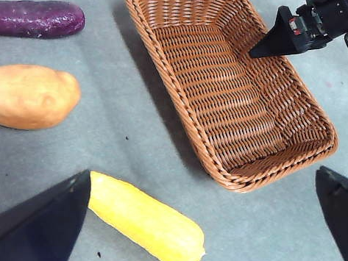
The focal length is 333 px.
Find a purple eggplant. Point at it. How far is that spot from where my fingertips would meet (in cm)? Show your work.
Where the fingertips would meet: at (207, 191), depth ≈ 12.3 cm
Purple eggplant: at (24, 17), depth ≈ 37.1 cm
Ahead = object depth − fingertip depth = 37.1 − 12.3 = 24.8 cm
Right of the fingertips ≈ -20.1 cm
Down from the fingertips ≈ -13.4 cm
Straight-line distance = √(ahead² + right² + down²) = √(24.8² + (-20.1)² + (-13.4)²) = 34.6 cm
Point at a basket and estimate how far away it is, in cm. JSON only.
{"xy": [288, 166], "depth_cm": 36.4}
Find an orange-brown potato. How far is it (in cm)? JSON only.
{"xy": [24, 97], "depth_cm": 29.5}
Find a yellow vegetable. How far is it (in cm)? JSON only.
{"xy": [149, 222], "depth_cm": 29.5}
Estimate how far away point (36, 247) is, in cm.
9.4
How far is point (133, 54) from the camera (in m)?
0.448
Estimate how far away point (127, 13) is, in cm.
48.6
